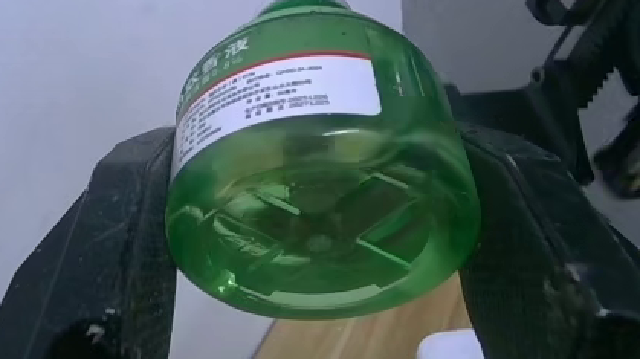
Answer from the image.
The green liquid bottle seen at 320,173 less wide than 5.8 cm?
yes
